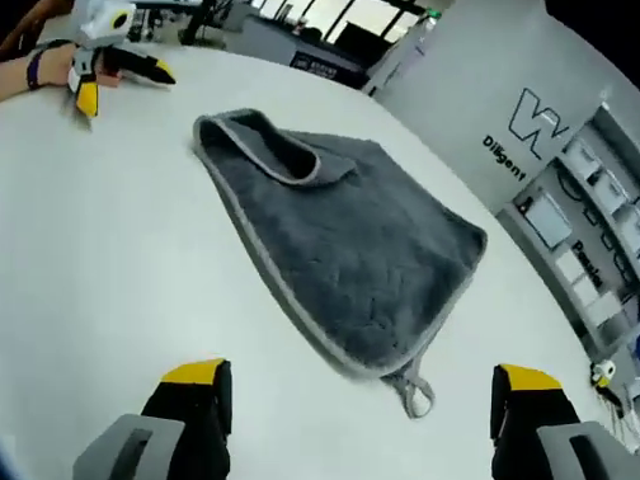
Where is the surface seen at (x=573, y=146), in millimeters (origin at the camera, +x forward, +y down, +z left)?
(1162, -683, -1733)

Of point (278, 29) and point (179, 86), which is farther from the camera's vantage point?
point (278, 29)

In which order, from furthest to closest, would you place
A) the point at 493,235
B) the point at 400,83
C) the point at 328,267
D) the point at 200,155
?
1. the point at 400,83
2. the point at 493,235
3. the point at 200,155
4. the point at 328,267

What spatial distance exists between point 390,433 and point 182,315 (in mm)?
166

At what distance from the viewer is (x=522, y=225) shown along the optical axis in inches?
59.33

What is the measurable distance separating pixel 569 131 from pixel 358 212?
6.012ft

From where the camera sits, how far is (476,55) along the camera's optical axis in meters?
1.732

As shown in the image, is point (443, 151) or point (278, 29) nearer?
point (278, 29)

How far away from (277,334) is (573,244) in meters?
2.640

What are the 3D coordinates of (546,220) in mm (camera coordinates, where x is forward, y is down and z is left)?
(1491, -160, -1685)

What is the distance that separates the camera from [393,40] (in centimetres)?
276.6

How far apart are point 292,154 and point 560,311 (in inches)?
36.51

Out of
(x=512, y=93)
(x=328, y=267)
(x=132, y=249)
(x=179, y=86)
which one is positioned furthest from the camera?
(x=512, y=93)

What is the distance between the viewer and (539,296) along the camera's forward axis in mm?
532

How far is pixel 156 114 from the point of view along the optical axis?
0.266 meters

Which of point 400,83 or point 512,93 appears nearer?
point 512,93

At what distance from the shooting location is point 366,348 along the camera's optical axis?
179 mm

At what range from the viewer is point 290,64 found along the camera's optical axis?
6.035ft

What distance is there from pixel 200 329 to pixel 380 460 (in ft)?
0.491

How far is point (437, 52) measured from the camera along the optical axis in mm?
1944

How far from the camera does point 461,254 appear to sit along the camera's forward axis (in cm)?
36.6

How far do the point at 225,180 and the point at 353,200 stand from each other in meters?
0.147

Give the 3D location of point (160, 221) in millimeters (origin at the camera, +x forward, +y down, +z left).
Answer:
(185, -15, 126)
